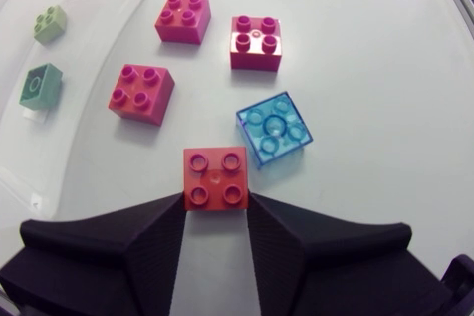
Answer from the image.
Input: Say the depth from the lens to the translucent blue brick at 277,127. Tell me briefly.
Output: Around 0.115 meters.
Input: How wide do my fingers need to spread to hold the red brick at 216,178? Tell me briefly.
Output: Maybe 0.030 meters.
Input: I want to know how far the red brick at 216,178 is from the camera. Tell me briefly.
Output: Approximately 0.106 meters.
